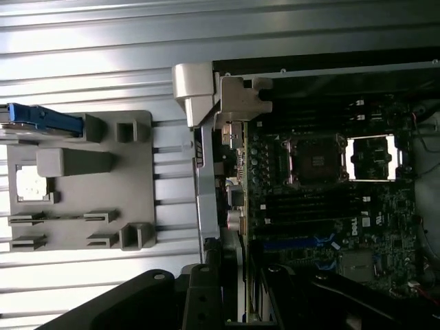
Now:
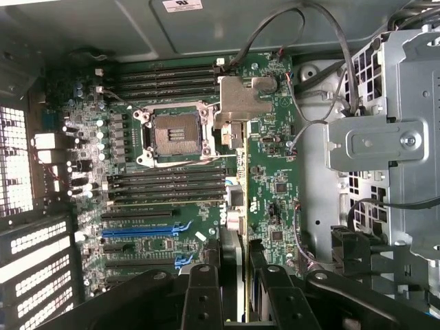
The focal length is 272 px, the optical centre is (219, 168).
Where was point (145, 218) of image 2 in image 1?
[289, 232]
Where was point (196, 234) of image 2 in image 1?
[332, 243]
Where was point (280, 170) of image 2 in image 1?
[401, 189]
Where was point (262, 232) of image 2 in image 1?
[386, 241]
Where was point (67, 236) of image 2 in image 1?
hidden
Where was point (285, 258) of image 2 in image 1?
[404, 261]
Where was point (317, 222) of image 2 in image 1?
[426, 231]
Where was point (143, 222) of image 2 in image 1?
[287, 235]
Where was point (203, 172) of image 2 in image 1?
[339, 192]
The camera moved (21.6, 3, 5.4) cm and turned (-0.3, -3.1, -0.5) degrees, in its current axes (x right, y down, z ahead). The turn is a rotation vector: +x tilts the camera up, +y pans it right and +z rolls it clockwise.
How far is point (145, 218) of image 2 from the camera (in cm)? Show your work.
Match in image 1: (289, 232)
Lens distortion: small
Corrected for the turn = (289, 232) rotated by (0.3, 3.1, 0.5) degrees = (304, 232)
Disparity in x = 304 - 145 = 159 px
Pixels from centre = 304 - 219 = 85 px
Depth = (focal length * move right - pixels from centre * move ahead) / disparity = (272 * 21.6 - 85 * 5.4) / 159 = (5875.2 - 459) / 159 = 5416.2 / 159 = 34.1 cm
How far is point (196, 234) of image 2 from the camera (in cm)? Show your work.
Match in image 1: (332, 243)
Lens distortion: small
Corrected for the turn = (332, 243) rotated by (0.3, 3.1, 0.5) degrees = (349, 244)
Disparity in x = 349 - 196 = 153 px
Pixels from centre = 349 - 219 = 130 px
Depth = (focal length * move right - pixels from centre * move ahead) / disparity = (272 * 21.6 - 130 * 5.4) / 153 = (5875.2 - 702) / 153 = 5173.2 / 153 = 33.8 cm
